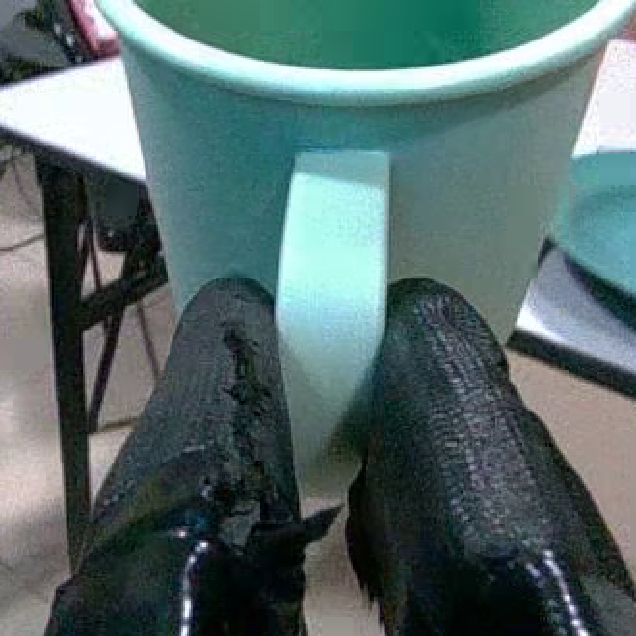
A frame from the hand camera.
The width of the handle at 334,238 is 1.1 cm.
